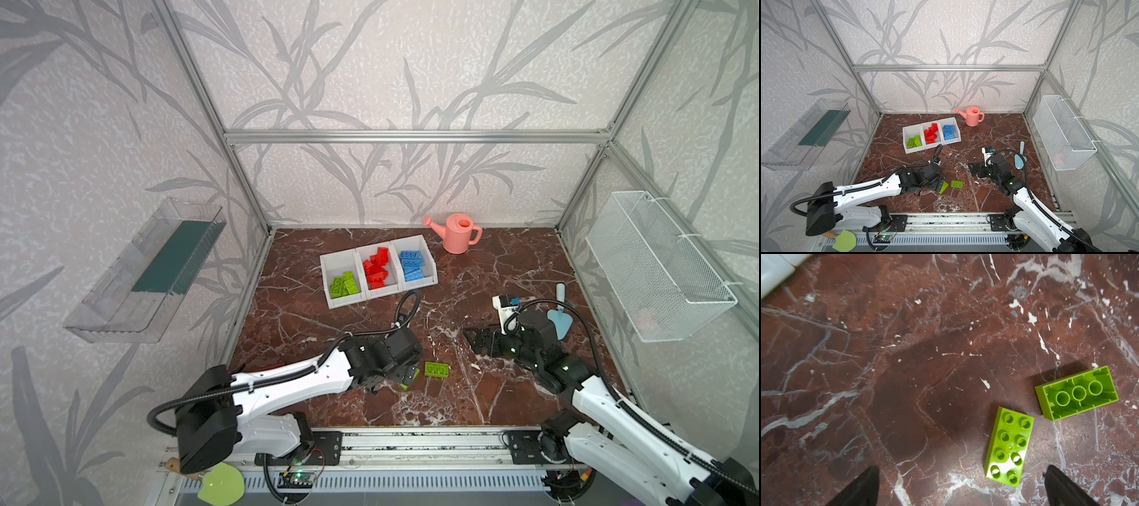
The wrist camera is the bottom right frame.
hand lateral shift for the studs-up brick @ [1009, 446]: Right by 4.7 cm
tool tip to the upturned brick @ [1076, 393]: 14.1 cm
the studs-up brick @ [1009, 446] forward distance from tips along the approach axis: 5.7 cm
